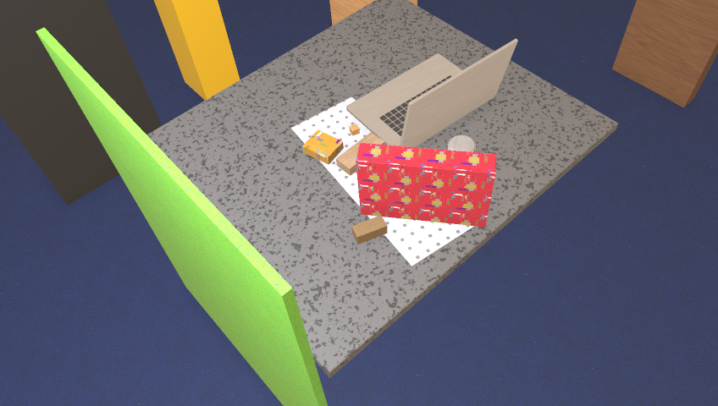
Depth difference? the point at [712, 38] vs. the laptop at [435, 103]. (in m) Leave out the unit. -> 0.90
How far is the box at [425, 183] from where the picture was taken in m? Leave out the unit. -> 1.34
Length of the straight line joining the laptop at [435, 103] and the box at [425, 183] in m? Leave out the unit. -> 0.24
